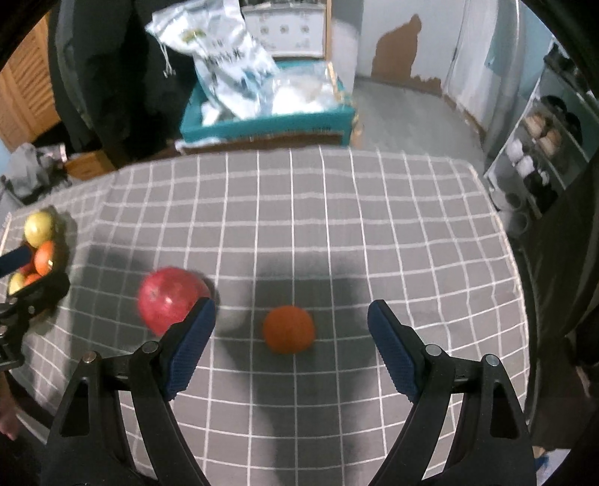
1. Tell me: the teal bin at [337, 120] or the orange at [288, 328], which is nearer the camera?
the orange
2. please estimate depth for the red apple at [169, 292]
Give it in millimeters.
168 mm
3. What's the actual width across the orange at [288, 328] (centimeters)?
4.4 cm
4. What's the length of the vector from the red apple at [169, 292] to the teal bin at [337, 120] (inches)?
16.1 in
